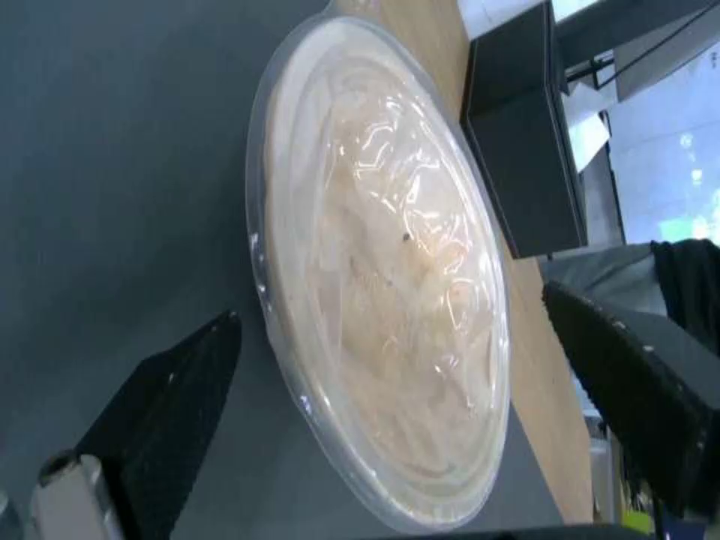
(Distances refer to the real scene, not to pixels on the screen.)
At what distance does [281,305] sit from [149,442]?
0.04 meters

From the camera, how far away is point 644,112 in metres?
2.10

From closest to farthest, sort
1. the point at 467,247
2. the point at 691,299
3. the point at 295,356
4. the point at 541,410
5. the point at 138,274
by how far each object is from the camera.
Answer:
the point at 295,356, the point at 138,274, the point at 467,247, the point at 541,410, the point at 691,299

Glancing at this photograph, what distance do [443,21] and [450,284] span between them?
0.28 m

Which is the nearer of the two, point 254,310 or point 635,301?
point 254,310

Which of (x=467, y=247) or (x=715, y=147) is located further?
(x=715, y=147)

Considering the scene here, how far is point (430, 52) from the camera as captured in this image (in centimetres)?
35.2

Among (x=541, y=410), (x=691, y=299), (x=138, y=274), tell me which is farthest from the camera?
(x=691, y=299)

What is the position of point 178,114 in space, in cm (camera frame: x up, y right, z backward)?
(4.7, -7.0, -14.0)

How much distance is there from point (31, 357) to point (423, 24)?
0.35m

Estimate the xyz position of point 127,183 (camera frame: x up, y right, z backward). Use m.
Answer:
(0.024, -0.079, -0.123)

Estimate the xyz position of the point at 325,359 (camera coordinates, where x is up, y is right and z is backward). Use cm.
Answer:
(-1.8, -1.0, -10.5)

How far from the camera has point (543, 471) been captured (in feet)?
1.73

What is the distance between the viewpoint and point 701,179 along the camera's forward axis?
2128 millimetres

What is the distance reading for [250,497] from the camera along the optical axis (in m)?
0.15

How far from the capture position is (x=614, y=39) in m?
0.51

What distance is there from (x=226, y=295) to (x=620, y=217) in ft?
9.61

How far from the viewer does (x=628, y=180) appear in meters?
2.30

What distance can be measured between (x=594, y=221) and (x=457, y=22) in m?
2.62

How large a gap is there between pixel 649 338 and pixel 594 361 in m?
0.01

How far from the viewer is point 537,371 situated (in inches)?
22.08

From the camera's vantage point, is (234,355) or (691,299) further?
(691,299)

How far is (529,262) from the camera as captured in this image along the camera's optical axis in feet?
1.95
